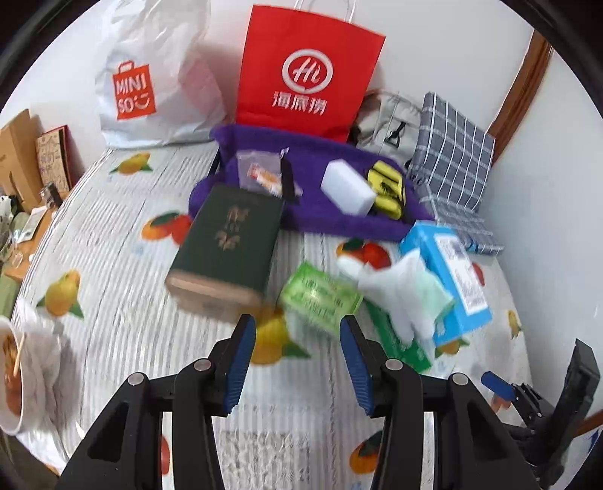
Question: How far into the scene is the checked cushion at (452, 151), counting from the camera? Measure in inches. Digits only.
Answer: 14.2

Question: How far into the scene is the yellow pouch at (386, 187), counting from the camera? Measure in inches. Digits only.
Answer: 14.0

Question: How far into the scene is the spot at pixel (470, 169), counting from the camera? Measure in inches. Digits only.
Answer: 15.6

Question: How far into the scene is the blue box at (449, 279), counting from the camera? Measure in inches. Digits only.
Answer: 9.2

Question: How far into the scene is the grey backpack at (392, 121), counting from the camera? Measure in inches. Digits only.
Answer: 15.2

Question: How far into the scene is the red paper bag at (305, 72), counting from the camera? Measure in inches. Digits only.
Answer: 11.6

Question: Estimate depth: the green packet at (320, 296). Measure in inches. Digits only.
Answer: 8.7

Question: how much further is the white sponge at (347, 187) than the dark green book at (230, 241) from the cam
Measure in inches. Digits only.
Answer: 4.5

